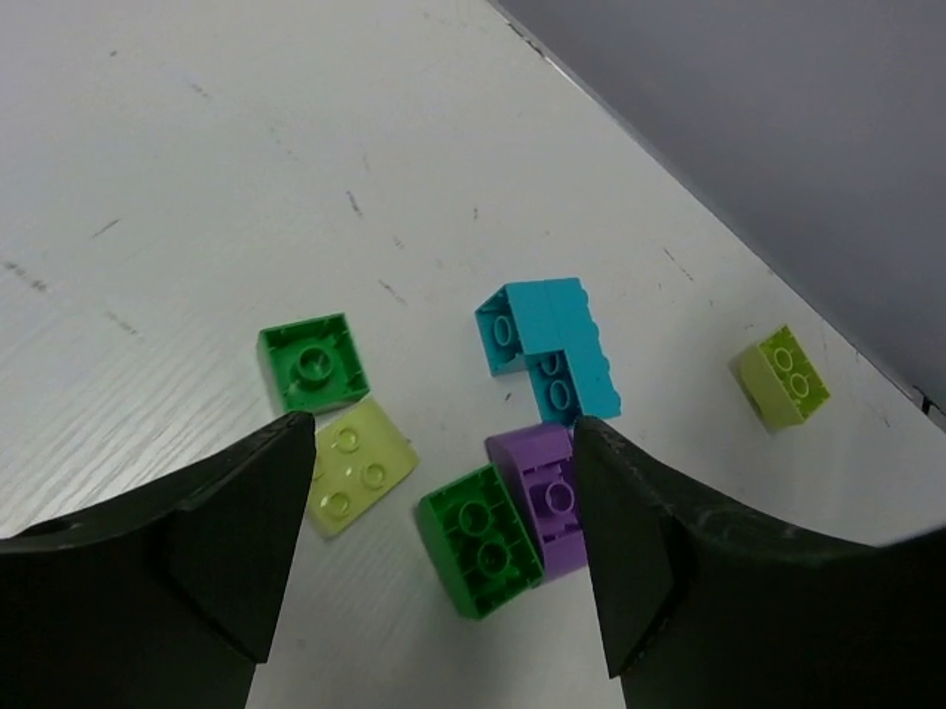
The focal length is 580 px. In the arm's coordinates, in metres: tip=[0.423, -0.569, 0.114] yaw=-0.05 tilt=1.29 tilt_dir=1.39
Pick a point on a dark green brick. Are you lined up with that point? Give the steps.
Dark green brick: at (311, 355)
Spot straight below the gripper: (370, 469)
Error right in the picture ≈ -0.025 m
Error up in the picture ≈ 0.041 m
Picture right, in the arm's axes = (cos(yaw), sin(yaw)) = (cos(-0.05), sin(-0.05)) = (0.999, -0.050)
Picture up, in the arm's axes = (-sin(yaw), cos(yaw)) = (0.050, 0.999)
Move = error right × picture right + error up × picture up = -0.025 × (0.999, -0.050) + 0.041 × (0.050, 0.999) = (-0.023, 0.042) m
Goal = tip + move = (0.423, -0.569) + (-0.023, 0.042) = (0.400, -0.527) m
Distance to move = √((-0.023)² + 0.042²) = 0.048 m
Lined up (within 0.02 m)? 0.048 ≥ 0.02, so no
